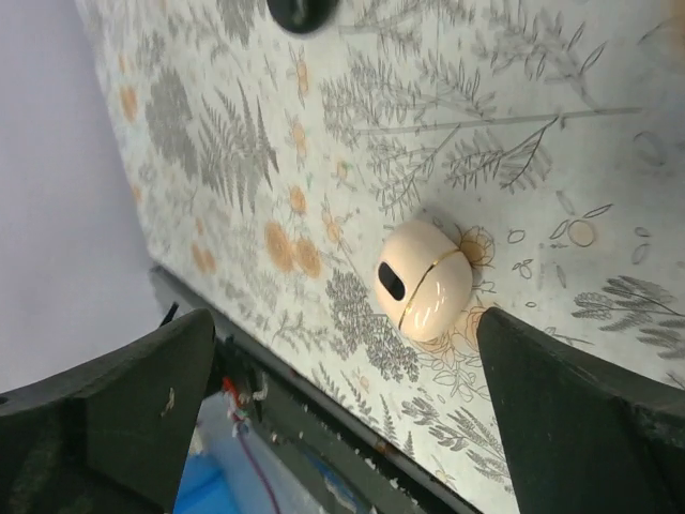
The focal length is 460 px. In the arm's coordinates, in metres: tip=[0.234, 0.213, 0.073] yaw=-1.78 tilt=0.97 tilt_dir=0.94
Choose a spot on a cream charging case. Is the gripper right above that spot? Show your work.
Cream charging case: at (424, 273)
Spot straight below the gripper: (490, 252)
Gap right in the picture ≈ -0.015 m
Gap up in the picture ≈ -0.008 m
Picture right, in the arm's axes = (cos(yaw), sin(yaw)) = (cos(-1.78), sin(-1.78)) = (-0.208, -0.978)
Picture up, in the arm's axes = (-sin(yaw), cos(yaw)) = (0.978, -0.208)
Move = gap right × picture right + gap up × picture up = -0.015 × (-0.208, -0.978) + (-0.008) × (0.978, -0.208) = (-0.005, 0.016) m
Goal = tip + move = (0.234, 0.213) + (-0.005, 0.016) = (0.229, 0.229) m
Distance to move = √((-0.005)² + 0.016²) = 0.017 m
Lined up (within 0.02 m)? 0.017 < 0.02, so yes
